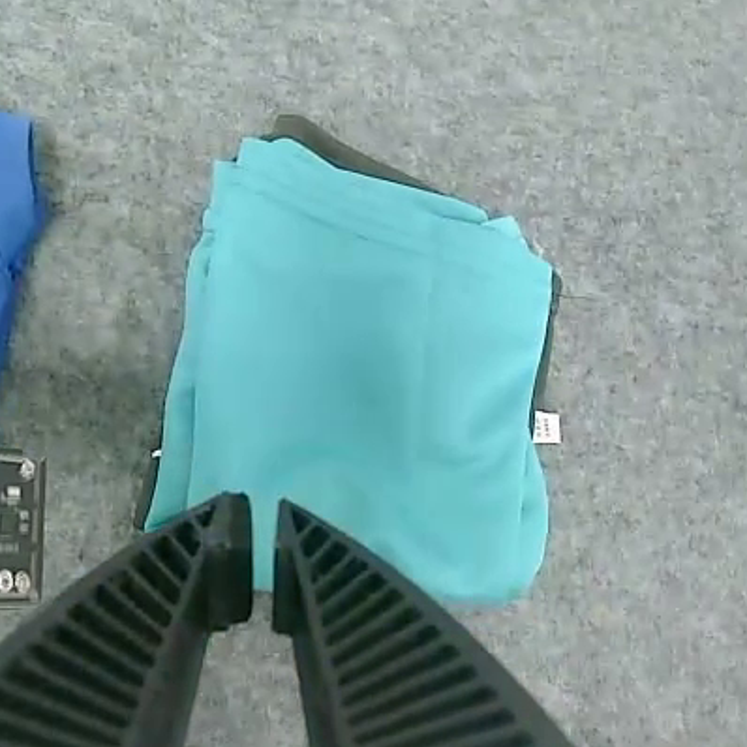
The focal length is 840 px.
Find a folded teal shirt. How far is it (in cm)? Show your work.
Pixel: (368, 385)
Endpoints: (180, 338), (540, 393)
Size in pixels = sqrt((540 - 180)^2 + (393 - 338)^2) = 364 px
Physical size: about 14.7 cm
Depth = focal length * physical size / size in pixels = 840 * 14.7 / 364 = 33.9 cm
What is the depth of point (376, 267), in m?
0.329
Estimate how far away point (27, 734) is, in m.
0.083
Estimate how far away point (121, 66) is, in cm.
36.2
